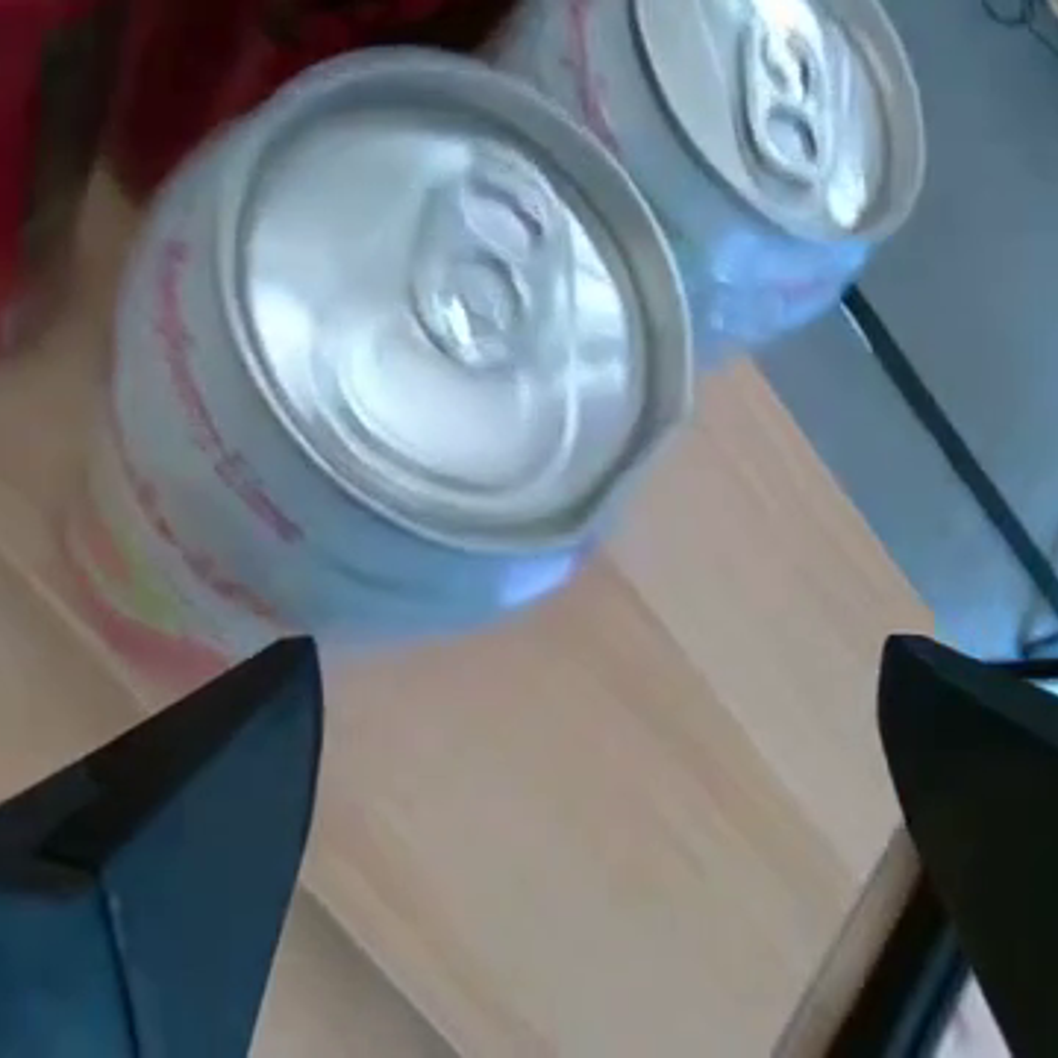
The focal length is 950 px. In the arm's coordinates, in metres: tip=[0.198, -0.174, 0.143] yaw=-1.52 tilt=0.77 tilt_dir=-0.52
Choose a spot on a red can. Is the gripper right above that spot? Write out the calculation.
Red can: at (168, 107)
Going straight down, the gripper lands at: (274, 742)
Gap right in the image ≈ -0.045 m
Gap up in the image ≈ 0.135 m
Image right, in the arm's axes = (cos(yaw), sin(yaw)) = (cos(-1.52), sin(-1.52)) = (0.051, -0.999)
Image up, in the arm's axes = (-sin(yaw), cos(yaw)) = (0.999, 0.051)
Move = gap right * image right + gap up * image up = -0.045 * (0.051, -0.999) + 0.135 * (0.999, 0.051) = (0.133, 0.052) m
Goal = tip + move = (0.198, -0.174) + (0.133, 0.052) = (0.331, -0.122) m
Distance to move = sqrt(0.133^2 + 0.052^2) = 0.143 m
Lined up (within 0.02 m)? 0.143 >= 0.02, so no
